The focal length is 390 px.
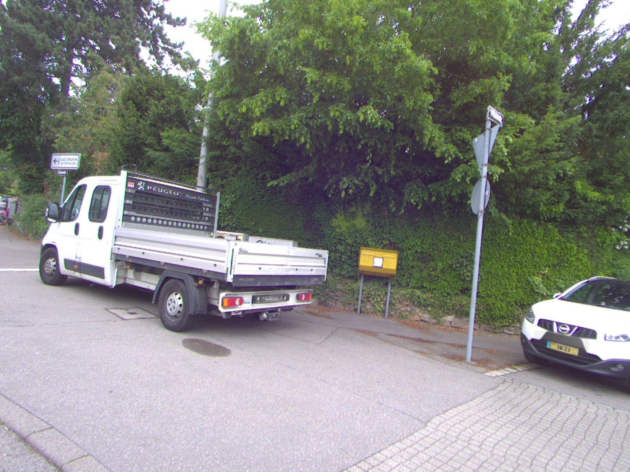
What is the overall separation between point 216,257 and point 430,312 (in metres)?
5.68

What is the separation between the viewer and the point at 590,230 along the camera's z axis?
29.4 ft

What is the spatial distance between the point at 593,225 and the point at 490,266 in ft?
9.50

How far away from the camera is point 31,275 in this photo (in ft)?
29.1

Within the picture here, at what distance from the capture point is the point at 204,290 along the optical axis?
542 cm

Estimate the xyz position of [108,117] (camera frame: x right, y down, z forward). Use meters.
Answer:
(-6.69, -3.71, 13.21)

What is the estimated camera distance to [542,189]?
865 cm

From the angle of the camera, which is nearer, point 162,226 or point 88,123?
point 162,226

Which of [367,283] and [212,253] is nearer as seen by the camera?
[212,253]

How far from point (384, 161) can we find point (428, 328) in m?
3.64

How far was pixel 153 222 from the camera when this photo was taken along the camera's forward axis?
7.19 meters

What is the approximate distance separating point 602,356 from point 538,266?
3943 mm

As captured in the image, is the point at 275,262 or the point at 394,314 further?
the point at 394,314

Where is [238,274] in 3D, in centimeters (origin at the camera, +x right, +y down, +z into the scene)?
(-95, 47, 494)

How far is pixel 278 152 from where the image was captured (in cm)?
895

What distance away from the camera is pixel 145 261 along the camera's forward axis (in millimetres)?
6056

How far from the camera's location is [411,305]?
8923 millimetres

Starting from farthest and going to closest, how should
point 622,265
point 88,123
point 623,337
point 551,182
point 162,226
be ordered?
point 88,123 > point 622,265 > point 551,182 > point 162,226 > point 623,337

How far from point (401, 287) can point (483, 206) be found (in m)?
3.31

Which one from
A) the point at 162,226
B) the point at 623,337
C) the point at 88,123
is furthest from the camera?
the point at 88,123

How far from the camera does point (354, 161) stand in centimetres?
846

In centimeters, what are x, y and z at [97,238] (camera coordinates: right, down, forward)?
(-375, 4, 697)

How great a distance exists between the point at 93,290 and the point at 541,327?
26.9 feet
